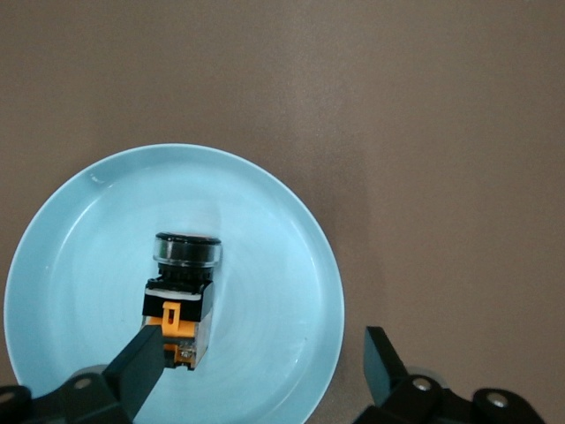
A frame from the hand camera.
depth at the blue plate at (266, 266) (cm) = 20.3
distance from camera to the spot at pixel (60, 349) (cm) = 20.0
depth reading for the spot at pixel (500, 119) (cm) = 20.8
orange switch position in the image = (178, 298)
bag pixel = bag not found
